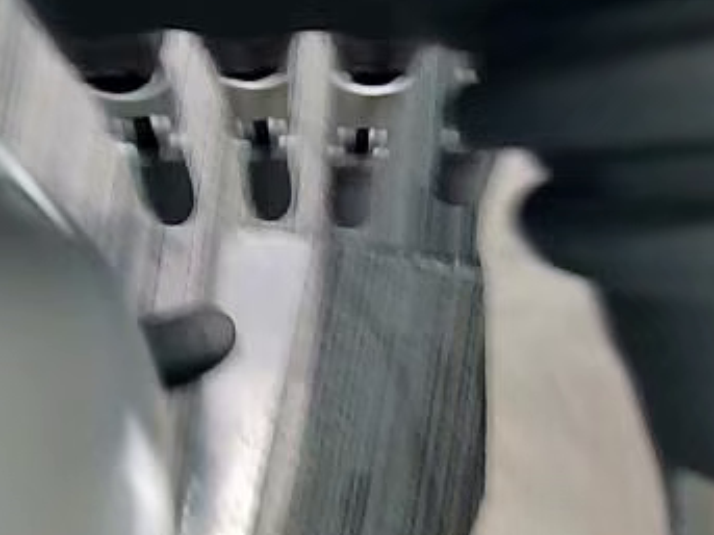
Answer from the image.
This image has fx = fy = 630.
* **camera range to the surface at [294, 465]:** 55 centimeters
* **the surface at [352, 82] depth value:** 14 centimeters
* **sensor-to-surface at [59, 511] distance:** 12 centimeters
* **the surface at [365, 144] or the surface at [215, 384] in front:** The surface at [365, 144]
